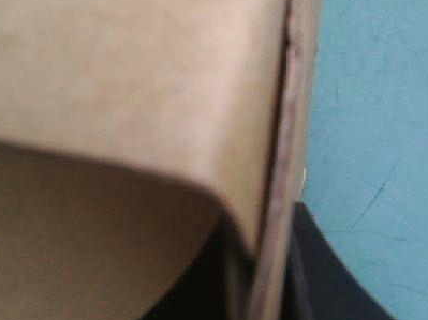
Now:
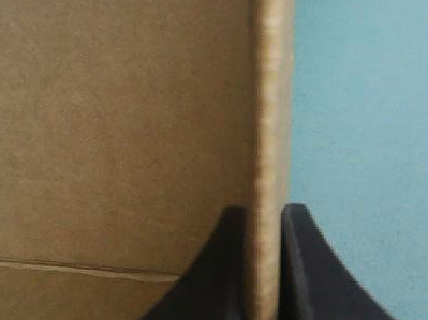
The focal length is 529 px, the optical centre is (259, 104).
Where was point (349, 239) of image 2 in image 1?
out of view
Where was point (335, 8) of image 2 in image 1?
out of view
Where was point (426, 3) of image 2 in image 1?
out of view
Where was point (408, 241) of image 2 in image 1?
out of view
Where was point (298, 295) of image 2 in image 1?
on the gripper
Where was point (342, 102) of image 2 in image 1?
out of view
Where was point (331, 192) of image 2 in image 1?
out of view
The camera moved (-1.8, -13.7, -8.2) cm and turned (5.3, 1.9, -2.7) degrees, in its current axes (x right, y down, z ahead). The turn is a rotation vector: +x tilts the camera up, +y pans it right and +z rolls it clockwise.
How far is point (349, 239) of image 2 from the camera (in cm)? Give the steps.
Same point in image 1: out of view, so can't triangulate
Estimated depth ≈ 38.0 cm
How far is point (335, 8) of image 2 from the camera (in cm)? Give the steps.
Same point in image 1: out of view, so can't triangulate
Estimated depth ≈ 44.6 cm
